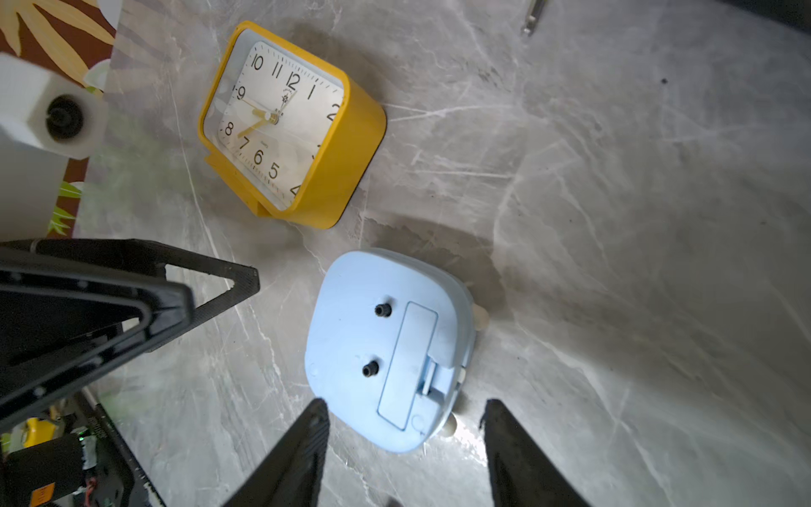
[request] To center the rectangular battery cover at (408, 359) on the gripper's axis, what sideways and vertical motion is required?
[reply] Right by 0.1 centimeters, down by 2.0 centimeters.
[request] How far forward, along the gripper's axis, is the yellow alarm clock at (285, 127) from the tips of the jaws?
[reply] 16.3 centimeters.
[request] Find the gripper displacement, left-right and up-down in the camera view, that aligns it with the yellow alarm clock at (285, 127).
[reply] Left by 8.9 centimeters, up by 7.1 centimeters.
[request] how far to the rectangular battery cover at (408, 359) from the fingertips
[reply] 4.7 centimeters.
